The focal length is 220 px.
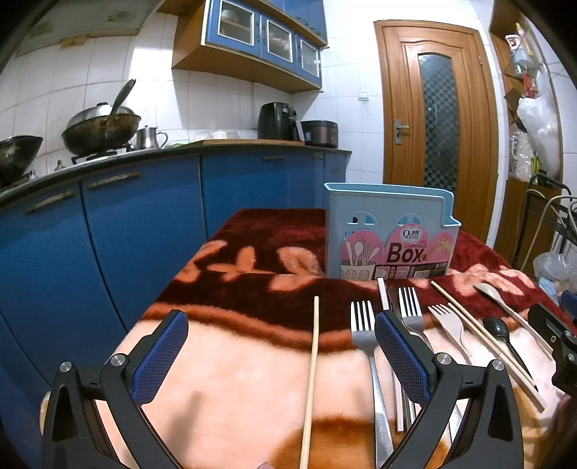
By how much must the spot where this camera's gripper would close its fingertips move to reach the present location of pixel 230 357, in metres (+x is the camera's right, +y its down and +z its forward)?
(-0.042, 0.052, 0.026)

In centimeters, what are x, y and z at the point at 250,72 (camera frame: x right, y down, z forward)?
(-21.0, -108.9, 106.7)

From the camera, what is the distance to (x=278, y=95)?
148.3 centimetres

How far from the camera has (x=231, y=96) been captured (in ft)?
3.829

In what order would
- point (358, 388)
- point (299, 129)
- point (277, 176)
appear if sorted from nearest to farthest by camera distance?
point (358, 388) → point (277, 176) → point (299, 129)

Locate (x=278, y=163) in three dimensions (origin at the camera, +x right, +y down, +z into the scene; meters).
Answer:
(-0.025, -0.370, 0.946)

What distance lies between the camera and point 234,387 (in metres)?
0.131

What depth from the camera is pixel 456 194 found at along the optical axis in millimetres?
1149

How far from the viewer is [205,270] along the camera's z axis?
300 millimetres

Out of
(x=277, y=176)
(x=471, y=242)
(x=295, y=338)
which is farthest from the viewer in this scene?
(x=277, y=176)

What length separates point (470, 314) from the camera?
0.171 metres

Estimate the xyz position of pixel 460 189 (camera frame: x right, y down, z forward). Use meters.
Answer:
(1.194, -0.387, 1.120)

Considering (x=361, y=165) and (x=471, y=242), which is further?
(x=361, y=165)

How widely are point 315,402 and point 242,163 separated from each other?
0.799m

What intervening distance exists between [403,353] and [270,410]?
0.308 feet

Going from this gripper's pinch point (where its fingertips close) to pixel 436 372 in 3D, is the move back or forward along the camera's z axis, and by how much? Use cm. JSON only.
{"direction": "back", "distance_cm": 7.4}

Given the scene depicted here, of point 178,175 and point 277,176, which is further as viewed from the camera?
point 277,176

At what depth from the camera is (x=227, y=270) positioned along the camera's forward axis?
30.9cm

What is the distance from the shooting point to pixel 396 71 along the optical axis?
1.055 metres

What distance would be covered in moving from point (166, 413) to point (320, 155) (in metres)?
1.334

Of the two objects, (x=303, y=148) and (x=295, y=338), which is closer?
(x=295, y=338)

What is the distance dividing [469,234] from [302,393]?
487mm

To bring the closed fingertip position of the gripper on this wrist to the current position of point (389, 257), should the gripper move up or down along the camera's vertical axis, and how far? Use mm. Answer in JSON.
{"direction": "up", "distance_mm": 23}

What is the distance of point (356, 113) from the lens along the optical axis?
4.499ft

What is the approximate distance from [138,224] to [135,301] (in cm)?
23.2

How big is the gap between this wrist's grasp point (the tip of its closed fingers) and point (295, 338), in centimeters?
6.3

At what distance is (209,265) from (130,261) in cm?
38.1
